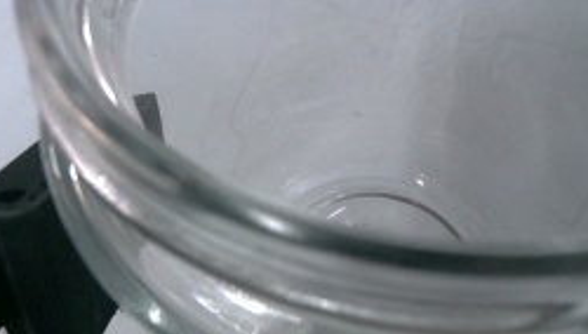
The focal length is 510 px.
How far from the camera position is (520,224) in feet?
0.602

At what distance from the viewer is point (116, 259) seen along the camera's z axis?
79mm

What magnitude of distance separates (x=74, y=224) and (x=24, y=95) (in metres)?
0.173

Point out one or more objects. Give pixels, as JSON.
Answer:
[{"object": "clear glass jar", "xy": [410, 226]}]

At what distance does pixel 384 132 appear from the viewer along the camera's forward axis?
0.203 meters

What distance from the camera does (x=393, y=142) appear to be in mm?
202

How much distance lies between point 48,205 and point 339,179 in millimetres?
129

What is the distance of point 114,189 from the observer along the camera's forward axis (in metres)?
0.079

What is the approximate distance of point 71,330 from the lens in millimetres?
81

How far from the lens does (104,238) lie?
79 millimetres

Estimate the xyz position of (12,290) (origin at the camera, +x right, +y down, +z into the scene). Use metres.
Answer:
(-0.040, 0.018, 0.078)

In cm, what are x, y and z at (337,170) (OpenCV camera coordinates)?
(1.7, 0.1, 19.6)

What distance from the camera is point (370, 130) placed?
20.3 centimetres
